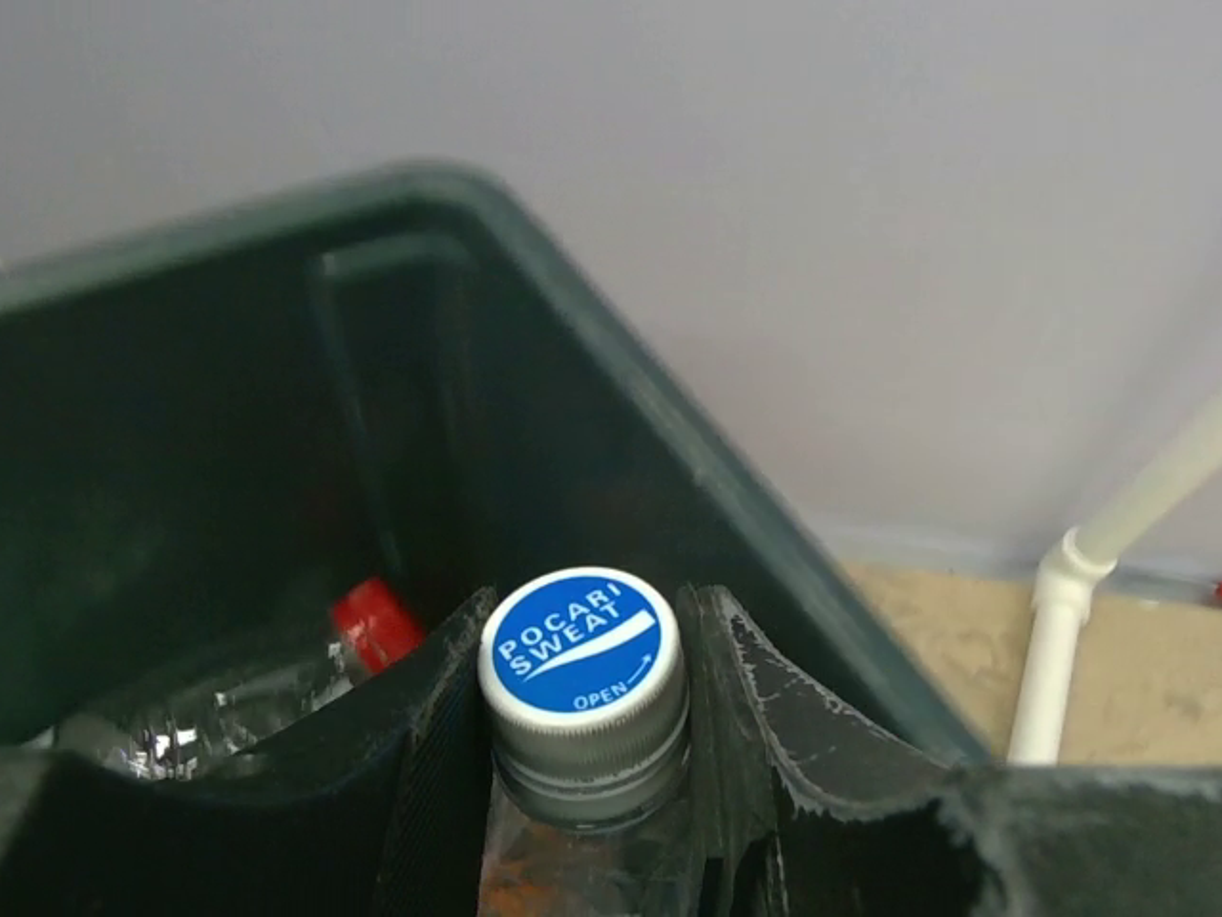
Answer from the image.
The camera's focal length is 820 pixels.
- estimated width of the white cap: 2.6 centimetres
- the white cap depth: 10.9 centimetres
